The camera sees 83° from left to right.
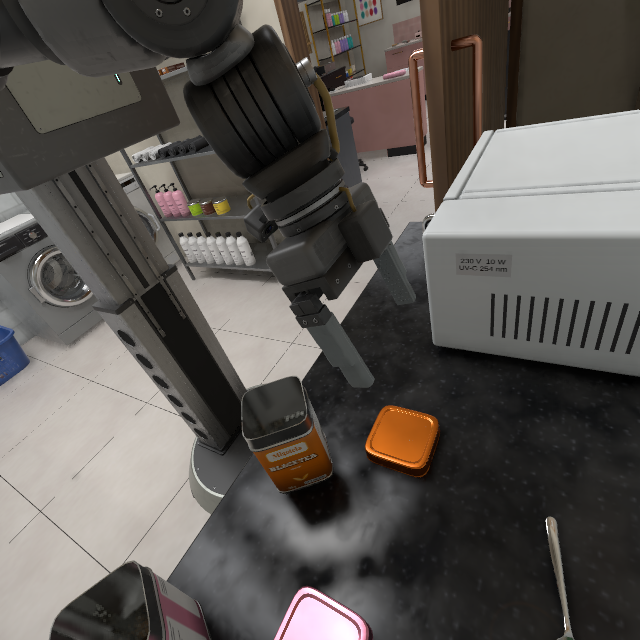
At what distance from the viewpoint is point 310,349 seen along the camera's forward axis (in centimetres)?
199.6

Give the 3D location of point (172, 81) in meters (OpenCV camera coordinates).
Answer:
(-0.951, -1.537, 2.340)

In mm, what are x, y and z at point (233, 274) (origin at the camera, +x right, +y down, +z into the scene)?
(-709, -373, 2974)

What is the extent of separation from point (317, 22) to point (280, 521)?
7.298 m

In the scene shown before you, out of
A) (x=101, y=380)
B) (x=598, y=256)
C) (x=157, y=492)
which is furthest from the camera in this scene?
(x=101, y=380)

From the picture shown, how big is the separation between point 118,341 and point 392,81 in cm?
366.1

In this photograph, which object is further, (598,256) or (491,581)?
(598,256)

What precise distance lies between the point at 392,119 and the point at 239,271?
2.584 m

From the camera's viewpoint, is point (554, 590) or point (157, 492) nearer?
point (554, 590)

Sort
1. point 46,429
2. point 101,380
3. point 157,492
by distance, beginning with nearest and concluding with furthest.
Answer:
point 157,492
point 46,429
point 101,380

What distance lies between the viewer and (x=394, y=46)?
19.829 ft

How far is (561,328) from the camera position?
428 millimetres

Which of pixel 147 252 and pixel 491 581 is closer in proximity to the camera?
pixel 491 581

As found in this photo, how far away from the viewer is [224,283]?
2891mm

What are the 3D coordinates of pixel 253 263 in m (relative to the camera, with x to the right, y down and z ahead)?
(-0.483, -0.410, 2.636)

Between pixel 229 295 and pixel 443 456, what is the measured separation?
2.457m

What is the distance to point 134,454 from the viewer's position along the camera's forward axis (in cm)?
173.6

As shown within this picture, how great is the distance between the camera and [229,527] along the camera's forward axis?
425mm

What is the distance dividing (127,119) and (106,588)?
74.3cm

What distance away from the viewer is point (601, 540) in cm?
32.7

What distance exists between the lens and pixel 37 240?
2494mm

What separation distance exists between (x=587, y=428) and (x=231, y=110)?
0.471 meters

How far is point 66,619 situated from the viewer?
11.60 inches
